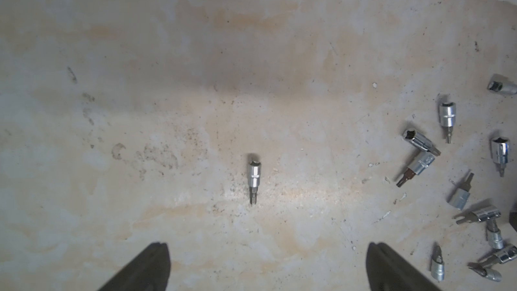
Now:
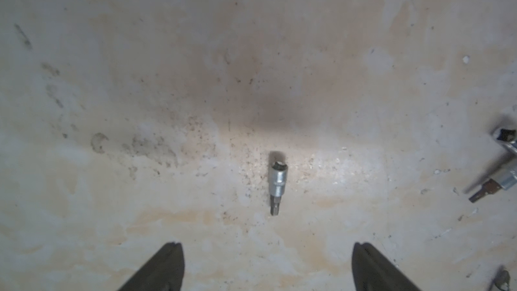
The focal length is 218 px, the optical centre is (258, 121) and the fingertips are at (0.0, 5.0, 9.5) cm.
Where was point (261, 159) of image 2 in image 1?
[241, 160]
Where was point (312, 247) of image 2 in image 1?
[285, 234]
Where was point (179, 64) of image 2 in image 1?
[182, 92]
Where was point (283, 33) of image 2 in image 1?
[253, 71]
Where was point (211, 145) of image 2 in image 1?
[204, 149]
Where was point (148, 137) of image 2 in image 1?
[156, 146]
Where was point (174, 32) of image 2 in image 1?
[179, 71]
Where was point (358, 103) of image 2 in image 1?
[307, 116]
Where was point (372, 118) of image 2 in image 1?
[319, 126]
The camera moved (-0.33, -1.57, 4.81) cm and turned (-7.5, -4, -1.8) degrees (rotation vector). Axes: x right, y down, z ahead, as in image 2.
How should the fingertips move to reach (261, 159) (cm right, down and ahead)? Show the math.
In image 1: (241, 160)
Lens distortion: small
With the camera's turn undone = (241, 160) rotated by (7.5, 4, 1.8) degrees = (256, 131)
Shift in y = 131 - 159 = -28 px
Pixels from centre = 131 - 121 = 10 px
Depth = (focal length * move down - pixels from centre * move ahead) / shift = (218 * (-1.57) - 10 * 4.81) / (-28) = (-342.26 - 48.1) / (-28) = -390.36 / (-28) = 13.9 cm
Right of the camera = (x - centre x) * depth / focal length = (261 - 258) * 13.9 / 218 = 0.2 cm
Down from the camera = (y - centre y) * depth / focal length = (159 - 121) * 13.9 / 218 = 2.4 cm
Offset = (right, down, depth) - fingertips = (0.2, 2.4, 13.9) - (0.0, 5.0, 9.5) = (0.2, -2.6, 4.4) cm
Between the fingers? no
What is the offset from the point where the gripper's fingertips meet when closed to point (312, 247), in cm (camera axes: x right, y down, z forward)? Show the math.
In image 1: (285, 234)
Lens distortion: small
With the camera's turn undone = (285, 234) rotated by (7.5, 4, 1.8) degrees = (296, 202)
Shift in y = 202 - 247 = -45 px
Pixels from centre = 202 - 121 = 81 px
Depth = (focal length * move down - pixels from centre * move ahead) / shift = (218 * (-1.57) - 81 * 4.81) / (-45) = (-342.26 - 389.61) / (-45) = -731.87 / (-45) = 16.3 cm
Right of the camera ~ 4.0 cm
Down from the camera ~ 8.8 cm
Offset = (right, down, depth) - fingertips = (4.0, 8.8, 16.3) - (0.0, 5.0, 9.5) = (4.0, 3.8, 6.8) cm
Between the fingers? no
